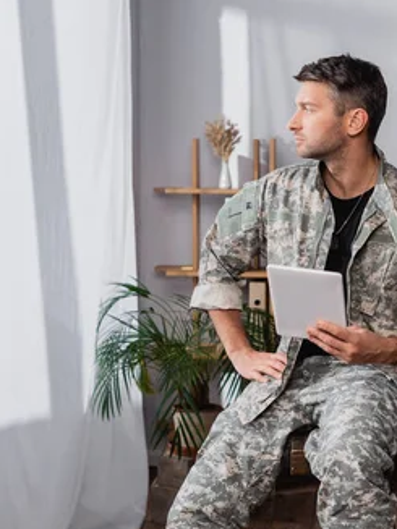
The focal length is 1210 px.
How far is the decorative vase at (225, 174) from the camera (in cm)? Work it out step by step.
Edge pixels: (225, 159), (225, 189)
True size ~ 12.1 cm
Size in the image = 189 - 159 = 30 px
Depth = focal length * true size / size in the image = 1210 * 12.1 / 30 = 488.0 cm
